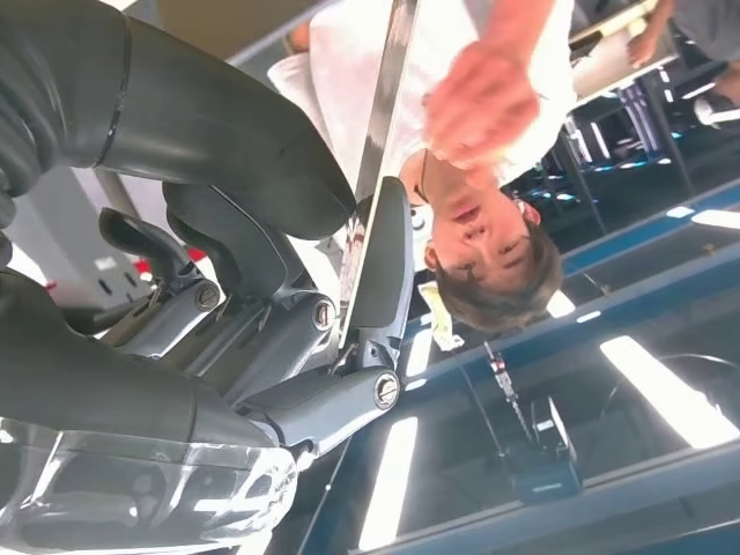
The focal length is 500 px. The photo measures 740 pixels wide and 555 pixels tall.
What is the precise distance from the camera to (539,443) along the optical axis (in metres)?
2.06

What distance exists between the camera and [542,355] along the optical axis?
3987mm

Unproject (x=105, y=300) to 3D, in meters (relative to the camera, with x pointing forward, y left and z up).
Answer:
(1.224, 0.663, -0.057)

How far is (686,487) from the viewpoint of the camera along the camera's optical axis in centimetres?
202.3

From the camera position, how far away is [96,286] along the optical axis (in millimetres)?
1227

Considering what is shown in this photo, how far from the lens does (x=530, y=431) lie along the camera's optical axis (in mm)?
2072

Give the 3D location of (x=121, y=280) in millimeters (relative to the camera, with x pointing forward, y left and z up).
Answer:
(1303, 661, -8)

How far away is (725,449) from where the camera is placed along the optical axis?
199.9 centimetres

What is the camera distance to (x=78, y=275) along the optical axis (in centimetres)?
119.8

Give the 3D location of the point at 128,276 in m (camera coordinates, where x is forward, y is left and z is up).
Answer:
(1.331, 0.656, 0.002)

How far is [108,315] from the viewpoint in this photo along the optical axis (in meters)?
1.19

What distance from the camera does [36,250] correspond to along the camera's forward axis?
1221 mm

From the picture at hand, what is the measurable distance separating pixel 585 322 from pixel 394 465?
181.2 cm
